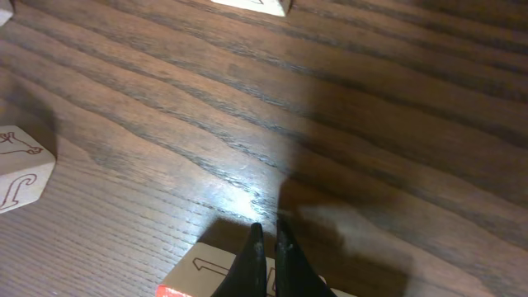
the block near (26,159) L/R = left
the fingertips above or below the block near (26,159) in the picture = below
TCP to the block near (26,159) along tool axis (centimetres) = 3
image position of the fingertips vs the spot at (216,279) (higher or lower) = higher
